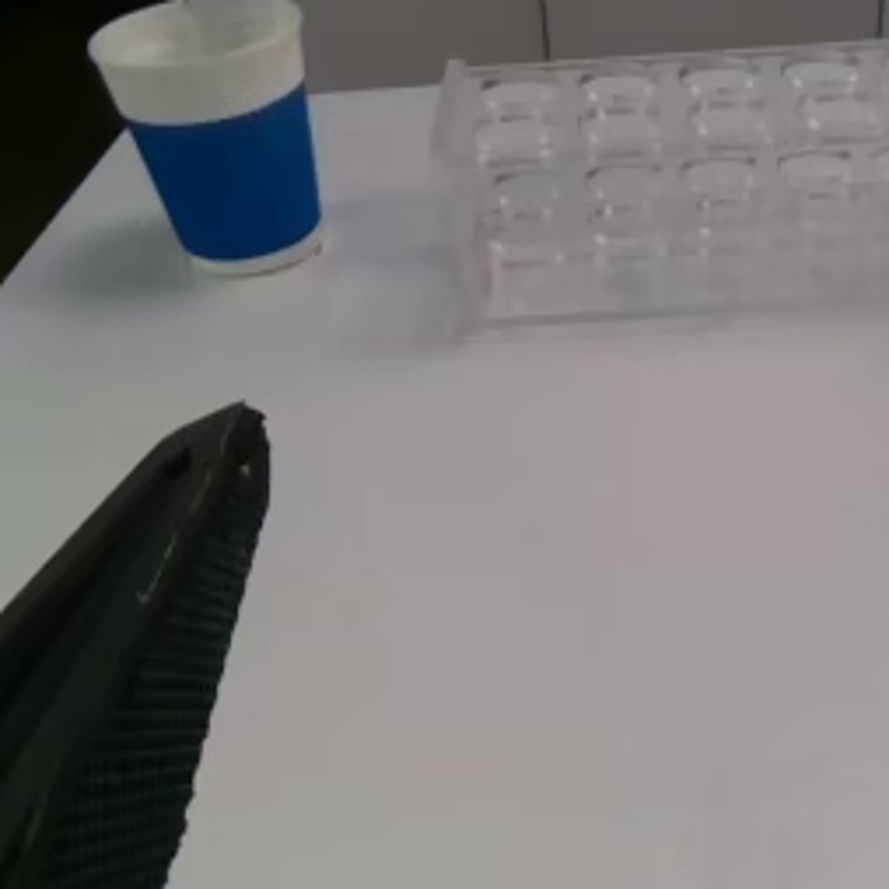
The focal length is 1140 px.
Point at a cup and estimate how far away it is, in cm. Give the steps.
Pixel: (211, 106)
Endpoints: (193, 20), (220, 271)
Size in the image = sqrt((220 - 193)^2 + (271 - 20)^2) = 252 px
True size ≈ 9.6 cm
Depth = focal length * true size / size in the image = 1140 * 9.6 / 252 = 43.4 cm
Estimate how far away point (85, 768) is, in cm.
7.8
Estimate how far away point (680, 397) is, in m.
0.379
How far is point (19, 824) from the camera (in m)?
0.071
